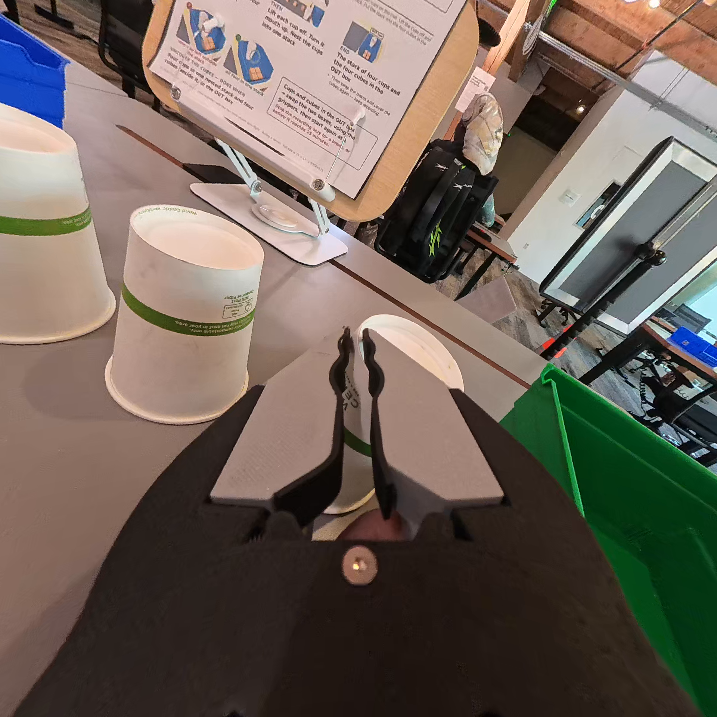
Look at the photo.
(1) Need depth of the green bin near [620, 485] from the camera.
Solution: It's roughly 29.7 cm from the lens.
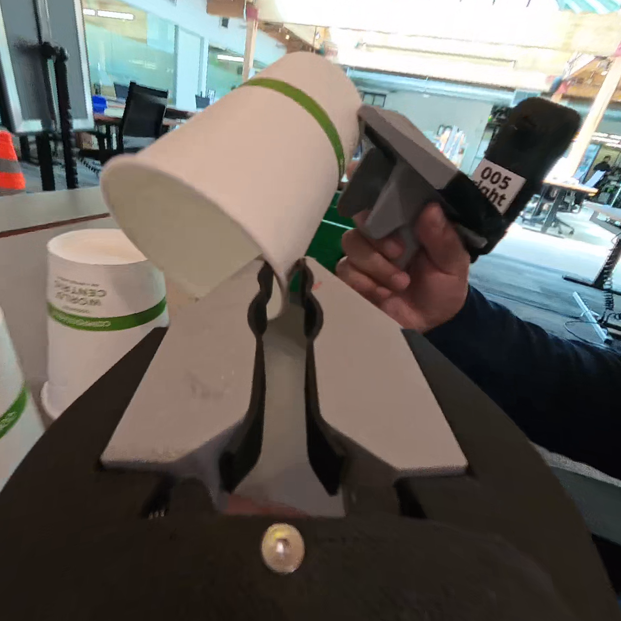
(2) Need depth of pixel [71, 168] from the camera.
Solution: It's roughly 80.2 cm from the lens.
